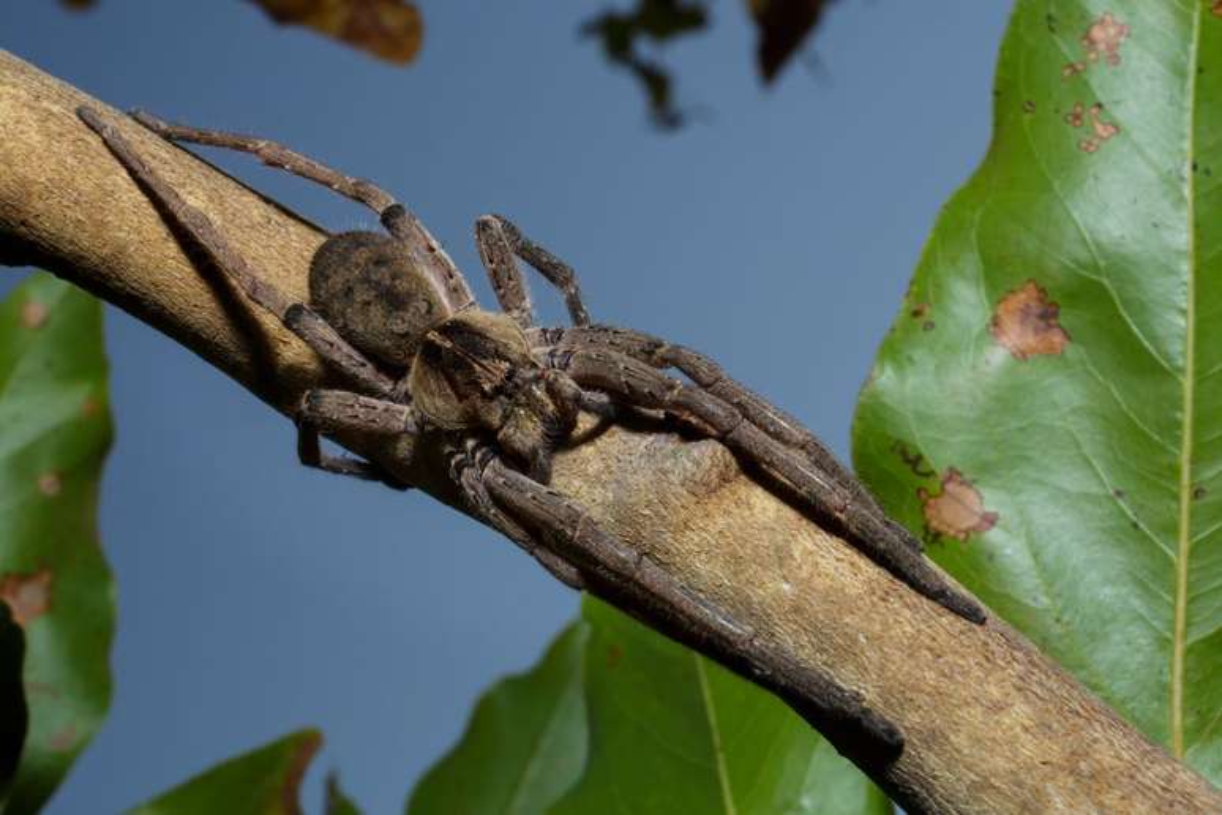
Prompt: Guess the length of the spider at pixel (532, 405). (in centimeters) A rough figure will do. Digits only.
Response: 9

